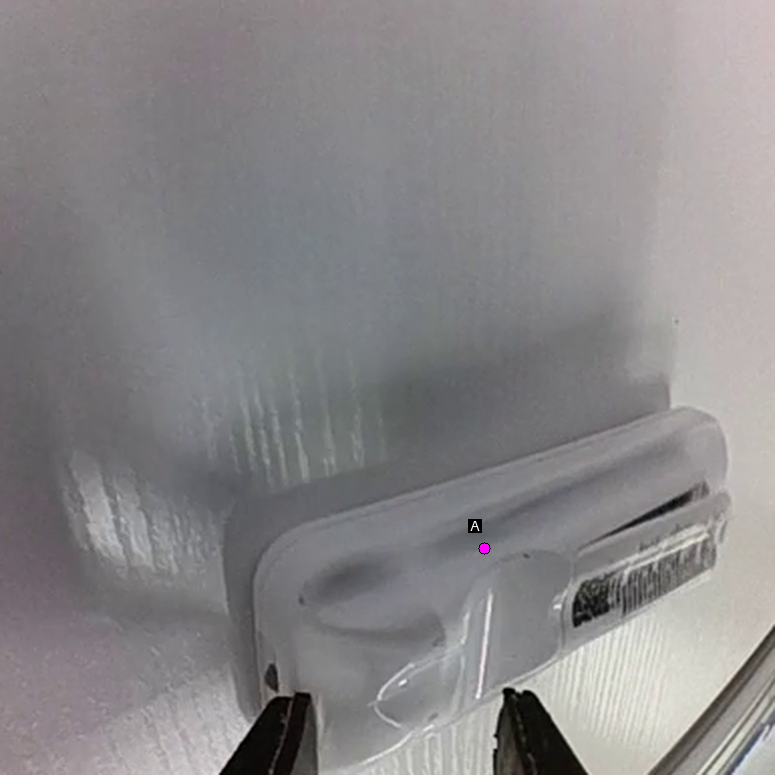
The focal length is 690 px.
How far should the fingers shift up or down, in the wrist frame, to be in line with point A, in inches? 0.6 inches up
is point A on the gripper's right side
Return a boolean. true
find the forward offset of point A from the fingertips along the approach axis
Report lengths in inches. 1.0 inches
